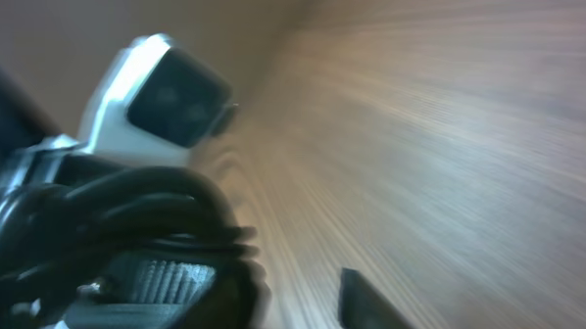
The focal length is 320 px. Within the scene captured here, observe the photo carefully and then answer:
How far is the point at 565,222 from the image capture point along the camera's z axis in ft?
0.682

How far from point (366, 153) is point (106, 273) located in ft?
1.011

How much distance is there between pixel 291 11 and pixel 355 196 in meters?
0.593

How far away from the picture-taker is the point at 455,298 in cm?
23.5

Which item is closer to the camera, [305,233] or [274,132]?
[305,233]

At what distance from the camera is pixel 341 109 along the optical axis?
461mm

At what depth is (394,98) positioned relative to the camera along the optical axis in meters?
0.389

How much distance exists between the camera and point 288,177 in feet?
1.568

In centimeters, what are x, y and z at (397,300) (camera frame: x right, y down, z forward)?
(8.9, 11.5, 26.7)

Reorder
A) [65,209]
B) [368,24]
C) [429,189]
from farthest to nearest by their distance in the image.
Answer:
1. [368,24]
2. [429,189]
3. [65,209]

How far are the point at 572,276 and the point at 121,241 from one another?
252 millimetres

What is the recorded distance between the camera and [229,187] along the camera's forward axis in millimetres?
614

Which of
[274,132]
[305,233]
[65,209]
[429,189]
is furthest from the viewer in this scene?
[274,132]

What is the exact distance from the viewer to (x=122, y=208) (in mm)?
122

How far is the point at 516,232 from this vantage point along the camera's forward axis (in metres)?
0.226

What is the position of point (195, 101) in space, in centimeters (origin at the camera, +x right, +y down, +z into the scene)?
(-4.7, -3.1, 15.4)

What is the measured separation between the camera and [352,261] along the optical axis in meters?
0.319

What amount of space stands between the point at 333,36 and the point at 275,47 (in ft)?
0.797

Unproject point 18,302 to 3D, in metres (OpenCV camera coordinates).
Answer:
(-0.107, 0.054, 0.122)

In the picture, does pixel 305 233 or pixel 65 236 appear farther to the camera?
pixel 305 233

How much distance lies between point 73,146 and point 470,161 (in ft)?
0.941

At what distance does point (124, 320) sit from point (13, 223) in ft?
0.191

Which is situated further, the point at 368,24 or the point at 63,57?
the point at 63,57
